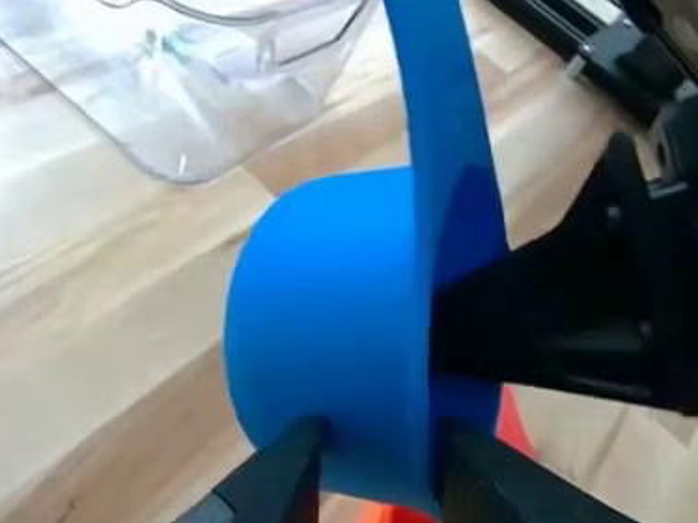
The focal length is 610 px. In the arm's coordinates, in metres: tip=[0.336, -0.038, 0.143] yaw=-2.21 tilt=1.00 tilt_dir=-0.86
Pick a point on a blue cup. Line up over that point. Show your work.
Blue cup: at (335, 363)
Where the gripper would land: (384, 444)
Error right in the image ≈ -0.011 m
Error up in the image ≈ 0.012 m
Image right, in the arm's axes = (cos(yaw), sin(yaw)) = (cos(-2.21), sin(-2.21)) = (-0.597, -0.803)
Image up, in the arm's axes = (-sin(yaw), cos(yaw)) = (0.803, -0.597)
Move = error right × image right + error up × image up = -0.011 × (-0.597, -0.803) + 0.012 × (0.803, -0.597) = (0.016, 0.002) m
New position = tip + move = (0.336, -0.038) + (0.016, 0.002) = (0.352, -0.036) m
Distance to move = √(0.016² + 0.002²) = 0.016 m
Lined up already (within 0.02 m)? 0.016 < 0.02, so yes
